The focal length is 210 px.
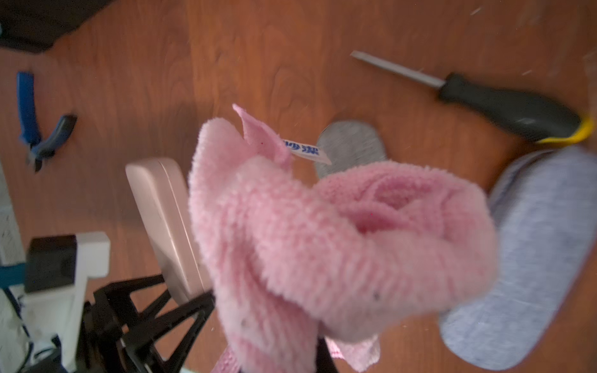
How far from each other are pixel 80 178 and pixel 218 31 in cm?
33.4

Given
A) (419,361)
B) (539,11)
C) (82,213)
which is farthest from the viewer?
(82,213)

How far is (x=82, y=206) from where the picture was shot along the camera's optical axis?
0.360 meters

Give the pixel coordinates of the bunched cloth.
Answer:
(326, 233)

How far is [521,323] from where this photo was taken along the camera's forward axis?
0.157 meters

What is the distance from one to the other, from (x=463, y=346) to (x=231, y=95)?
0.303 metres

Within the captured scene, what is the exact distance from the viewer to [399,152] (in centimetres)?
19.3

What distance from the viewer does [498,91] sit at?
15.3 centimetres

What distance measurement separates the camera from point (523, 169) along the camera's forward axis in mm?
150

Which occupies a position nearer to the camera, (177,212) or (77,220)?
(177,212)

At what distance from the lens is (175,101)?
0.261m

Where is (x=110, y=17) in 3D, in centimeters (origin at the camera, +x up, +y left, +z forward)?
(20.3, 24.2, 26.8)

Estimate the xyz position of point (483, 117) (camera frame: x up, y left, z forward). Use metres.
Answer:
(0.051, -0.144, 0.170)

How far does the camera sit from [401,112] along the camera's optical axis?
0.187 metres

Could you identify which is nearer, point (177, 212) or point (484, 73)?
point (484, 73)

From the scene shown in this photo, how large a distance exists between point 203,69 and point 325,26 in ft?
0.463

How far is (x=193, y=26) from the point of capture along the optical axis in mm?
235

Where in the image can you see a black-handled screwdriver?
(505,104)

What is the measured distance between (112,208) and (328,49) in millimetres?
383
